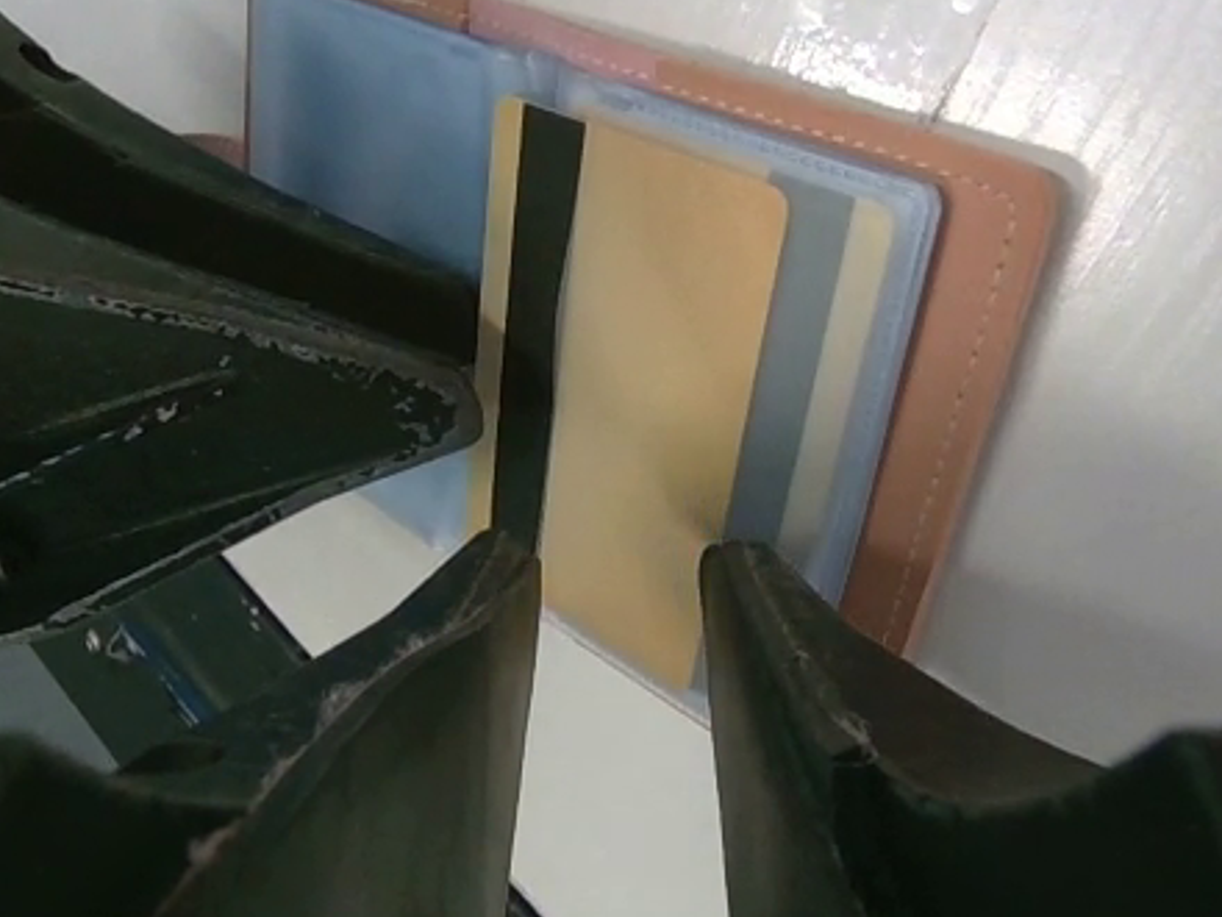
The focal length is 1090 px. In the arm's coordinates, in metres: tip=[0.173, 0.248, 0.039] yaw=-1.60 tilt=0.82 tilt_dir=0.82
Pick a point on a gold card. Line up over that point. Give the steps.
Gold card: at (676, 315)
Spot straight below the gripper: (717, 494)
Error right in the picture ≈ -0.009 m
Error up in the picture ≈ 0.027 m
Picture right, in the arm's axes = (cos(yaw), sin(yaw)) = (cos(-1.60), sin(-1.60)) = (-0.029, -1.000)
Picture up, in the arm's axes = (-sin(yaw), cos(yaw)) = (1.000, -0.029)
Move = error right × picture right + error up × picture up = -0.009 × (-0.029, -1.000) + 0.027 × (1.000, -0.029) = (0.027, 0.008) m
Goal = tip + move = (0.173, 0.248) + (0.027, 0.008) = (0.200, 0.256) m
Distance to move = √(0.027² + 0.008²) = 0.028 m
Lined up before the move (within 0.02 m)? 0.028 ≥ 0.02, so no
